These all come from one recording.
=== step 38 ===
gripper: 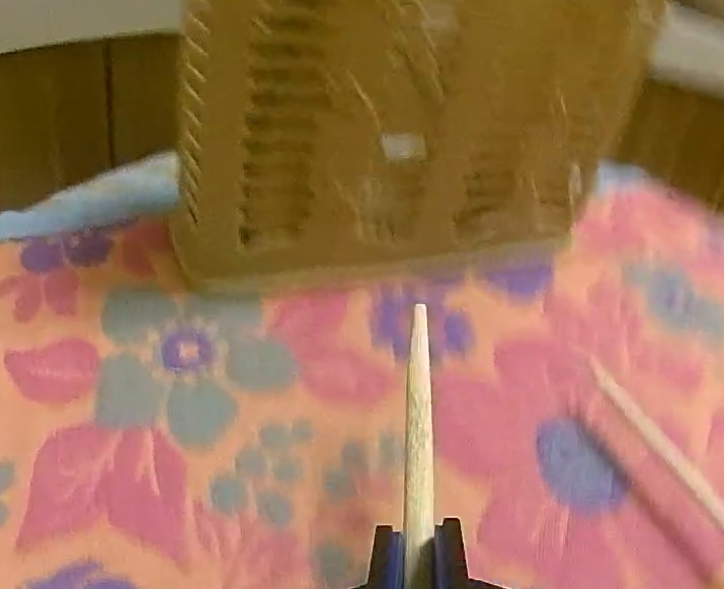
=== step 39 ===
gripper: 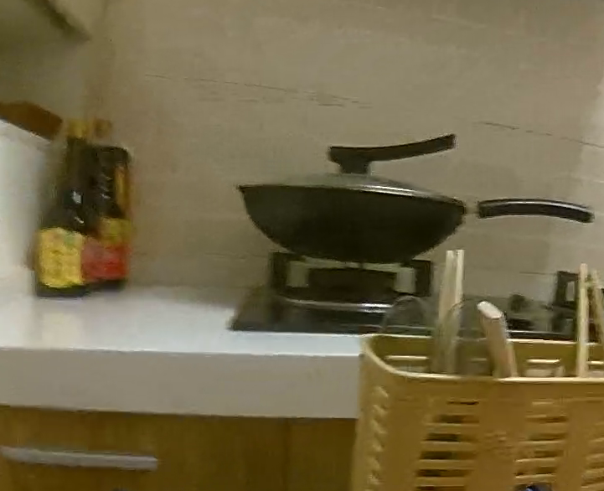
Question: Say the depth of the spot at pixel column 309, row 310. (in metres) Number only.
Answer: 0.584

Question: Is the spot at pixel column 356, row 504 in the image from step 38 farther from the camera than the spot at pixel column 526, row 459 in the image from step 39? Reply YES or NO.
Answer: NO

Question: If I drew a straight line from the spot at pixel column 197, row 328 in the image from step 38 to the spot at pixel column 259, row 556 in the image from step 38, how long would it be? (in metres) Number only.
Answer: 0.089

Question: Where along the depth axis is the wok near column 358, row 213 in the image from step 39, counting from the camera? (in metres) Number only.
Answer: 0.589

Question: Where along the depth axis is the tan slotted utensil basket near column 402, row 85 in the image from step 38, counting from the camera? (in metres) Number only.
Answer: 0.198

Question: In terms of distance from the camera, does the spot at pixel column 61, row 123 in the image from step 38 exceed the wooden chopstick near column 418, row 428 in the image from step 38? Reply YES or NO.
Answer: YES

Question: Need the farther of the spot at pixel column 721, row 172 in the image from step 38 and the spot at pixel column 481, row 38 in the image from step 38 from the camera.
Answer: spot at pixel column 721, row 172 in the image from step 38

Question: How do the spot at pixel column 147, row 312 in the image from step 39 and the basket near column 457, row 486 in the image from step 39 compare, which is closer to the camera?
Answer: basket near column 457, row 486 in the image from step 39

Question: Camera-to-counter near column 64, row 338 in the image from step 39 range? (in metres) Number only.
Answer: 0.404

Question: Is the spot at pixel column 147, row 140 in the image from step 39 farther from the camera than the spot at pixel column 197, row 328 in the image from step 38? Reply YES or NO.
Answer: YES

